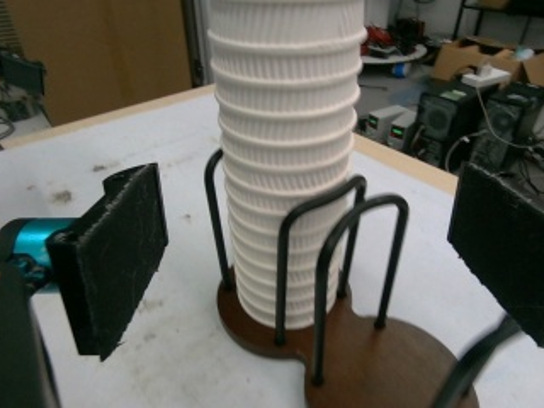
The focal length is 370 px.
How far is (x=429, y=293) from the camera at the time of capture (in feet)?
1.003

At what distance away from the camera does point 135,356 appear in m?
0.266

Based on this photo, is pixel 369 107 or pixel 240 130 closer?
pixel 240 130

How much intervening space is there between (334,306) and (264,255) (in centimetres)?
8.9

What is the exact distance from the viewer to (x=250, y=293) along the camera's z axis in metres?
0.260

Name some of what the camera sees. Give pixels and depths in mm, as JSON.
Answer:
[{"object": "brown two-place holder", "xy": [381, 361], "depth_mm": 247}]

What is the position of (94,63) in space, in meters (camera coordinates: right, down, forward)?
(-0.835, -0.660, 1.742)

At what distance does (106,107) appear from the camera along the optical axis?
6.126ft

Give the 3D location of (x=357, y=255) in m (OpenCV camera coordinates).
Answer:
(0.080, 0.048, 0.343)

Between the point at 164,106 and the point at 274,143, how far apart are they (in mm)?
556

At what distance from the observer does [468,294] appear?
303 millimetres

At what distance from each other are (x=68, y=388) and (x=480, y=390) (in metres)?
0.274

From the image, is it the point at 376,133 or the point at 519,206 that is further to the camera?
the point at 376,133

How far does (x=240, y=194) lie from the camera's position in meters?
0.213

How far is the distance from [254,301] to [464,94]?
1.516 metres

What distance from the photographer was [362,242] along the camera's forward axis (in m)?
0.357

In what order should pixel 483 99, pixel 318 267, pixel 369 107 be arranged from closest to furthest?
pixel 318 267 < pixel 483 99 < pixel 369 107

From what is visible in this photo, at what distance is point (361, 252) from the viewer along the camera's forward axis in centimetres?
34.7
